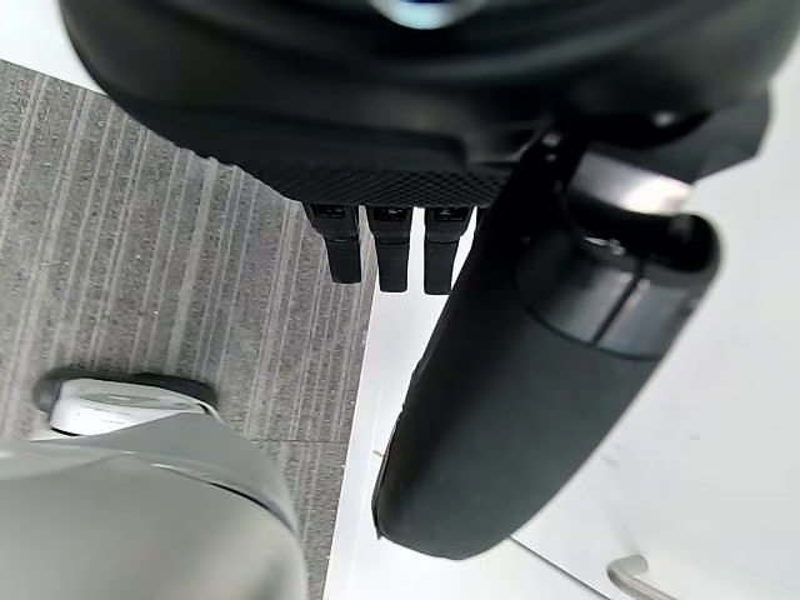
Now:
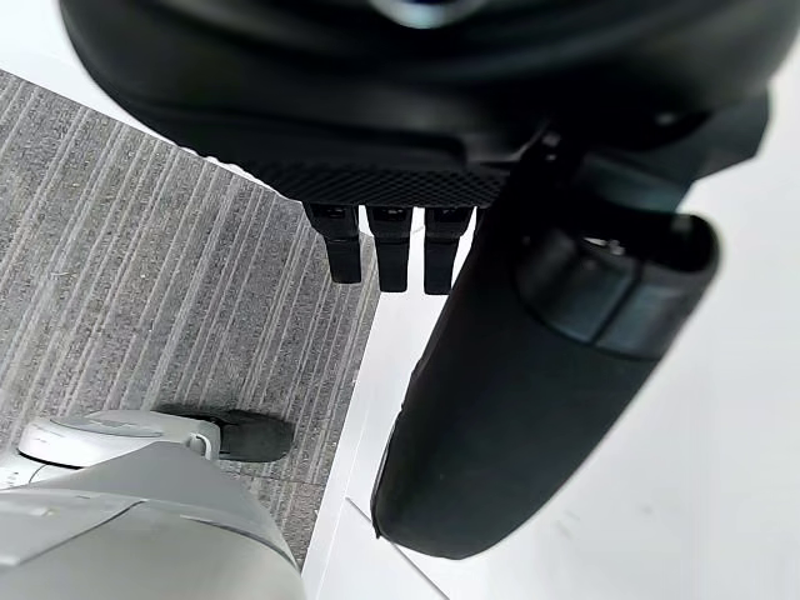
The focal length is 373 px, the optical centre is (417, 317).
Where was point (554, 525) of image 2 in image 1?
[600, 459]
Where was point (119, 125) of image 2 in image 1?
[82, 92]
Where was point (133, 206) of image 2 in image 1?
[114, 182]
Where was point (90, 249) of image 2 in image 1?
[77, 233]
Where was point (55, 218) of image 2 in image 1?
[33, 203]
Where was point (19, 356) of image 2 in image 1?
[25, 353]
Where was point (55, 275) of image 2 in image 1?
[46, 265]
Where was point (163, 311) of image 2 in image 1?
[165, 291]
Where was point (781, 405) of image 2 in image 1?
out of view
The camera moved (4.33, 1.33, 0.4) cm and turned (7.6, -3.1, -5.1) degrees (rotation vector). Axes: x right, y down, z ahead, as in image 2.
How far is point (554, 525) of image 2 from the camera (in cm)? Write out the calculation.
Same point in image 1: (600, 459)
Lens distortion: small
With the camera's turn undone = (600, 459) rotated by (-7.6, 3.1, 5.1) degrees = (622, 543)
Parallax in x = 622 - 554 = 68 px
Pixels from centre = 622 - 417 = 205 px
Depth = (focal length * move right - pixels from centre * move ahead) / parallax = (373 * 4.33 - 205 * 0.4) / 68 = (1615.09 - 82) / 68 = 1533.09 / 68 = 22.5 cm
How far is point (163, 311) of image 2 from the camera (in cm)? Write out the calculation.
Same point in image 1: (165, 291)
Lens distortion: small
With the camera's turn undone = (165, 291) rotated by (-7.6, 3.1, 5.1) degrees = (195, 320)
Parallax in x = 195 - 163 = 32 px
Pixels from centre = 195 - 417 = -222 px
Depth = (focal length * move right - pixels from centre * move ahead) / parallax = (373 * 4.33 - (-222) * 0.4) / 32 = (1615.09 - (-88.8)) / 32 = 1703.89 / 32 = 53.2 cm
